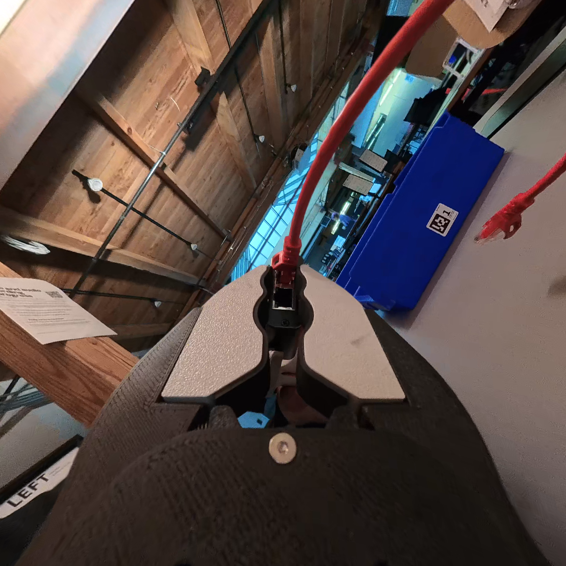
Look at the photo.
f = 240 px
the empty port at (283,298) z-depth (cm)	13.6
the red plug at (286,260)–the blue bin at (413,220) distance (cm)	28.7
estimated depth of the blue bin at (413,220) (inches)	13.2
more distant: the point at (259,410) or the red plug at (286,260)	point at (259,410)
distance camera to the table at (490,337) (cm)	18.2
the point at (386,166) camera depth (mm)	2985
